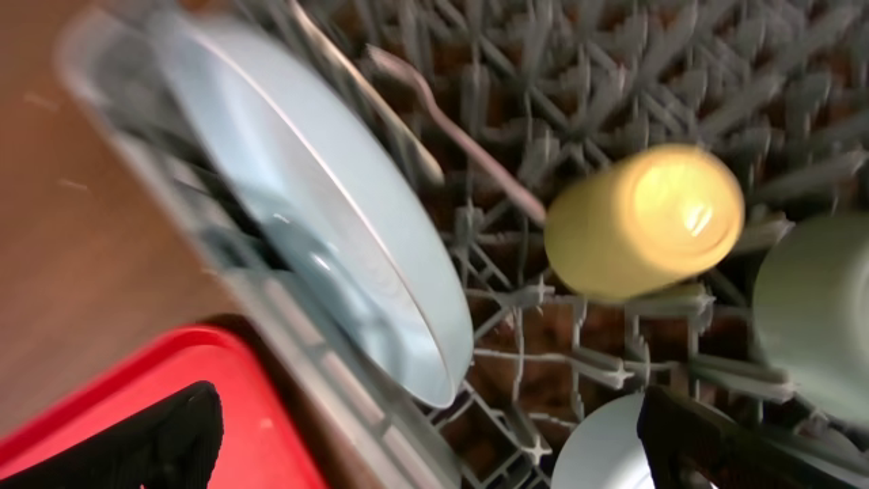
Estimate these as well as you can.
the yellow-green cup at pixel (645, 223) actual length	10 centimetres.
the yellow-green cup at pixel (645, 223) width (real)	6 centimetres.
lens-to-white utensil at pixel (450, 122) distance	29 centimetres.
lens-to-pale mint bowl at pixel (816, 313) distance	21 centimetres.
